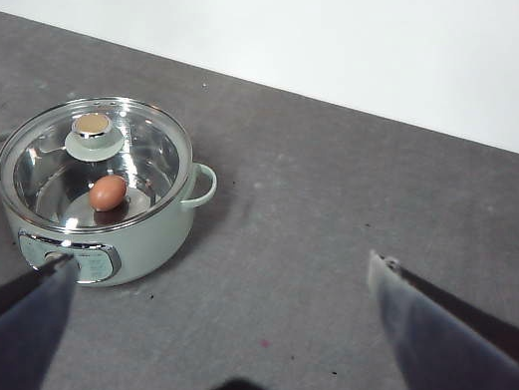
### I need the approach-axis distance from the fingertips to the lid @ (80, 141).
About 38.6 centimeters.

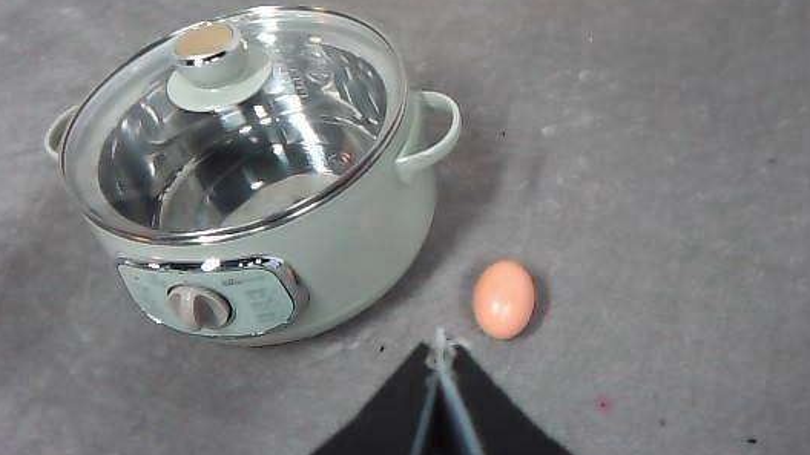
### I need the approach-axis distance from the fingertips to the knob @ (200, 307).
About 26.4 centimeters.

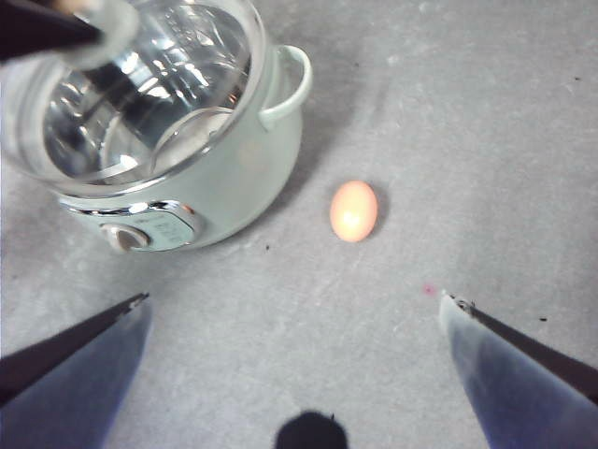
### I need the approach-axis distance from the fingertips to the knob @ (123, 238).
About 20.8 centimeters.

